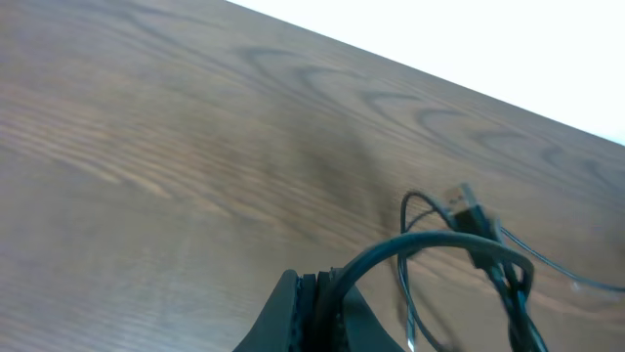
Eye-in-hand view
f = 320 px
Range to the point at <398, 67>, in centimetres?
roughly 54.9 centimetres
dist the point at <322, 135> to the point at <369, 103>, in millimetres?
roughly 104 millimetres
